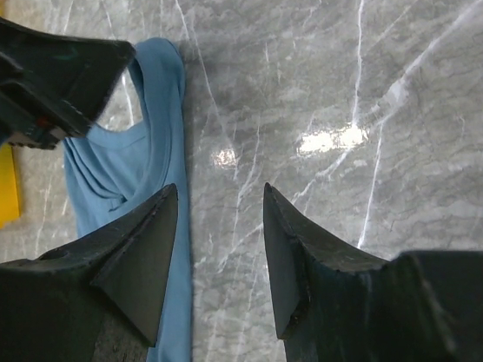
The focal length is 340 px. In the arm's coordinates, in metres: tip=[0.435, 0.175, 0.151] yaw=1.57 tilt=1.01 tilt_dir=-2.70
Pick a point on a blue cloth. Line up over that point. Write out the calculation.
Blue cloth: pixel (115, 170)
Spot straight below the gripper: (326, 176)
Error right in the picture ~ -0.240 m
Error up in the picture ~ -0.002 m
Picture right, in the arm's axes = (cos(yaw), sin(yaw)) = (cos(1.57), sin(1.57)) = (0.001, 1.000)
Picture up, in the arm's axes = (-sin(yaw), cos(yaw)) = (-1.000, 0.001)
Move = error right * picture right + error up * picture up = -0.240 * (0.001, 1.000) + (-0.002) * (-1.000, 0.001) = (0.002, -0.240) m
New position = tip + move = (0.435, 0.175) + (0.002, -0.240) = (0.437, -0.065) m
Distance to move = sqrt(0.002**2 + (-0.240)**2) = 0.240 m
Lined up already (within 0.02 m)? 0.240 >= 0.02, so no
